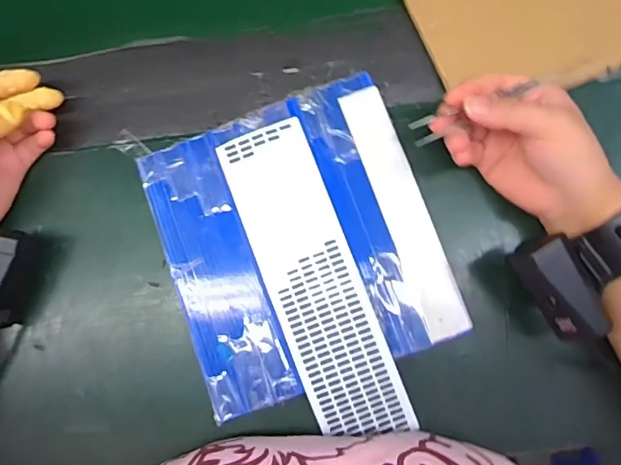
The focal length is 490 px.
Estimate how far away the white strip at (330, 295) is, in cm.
35.2
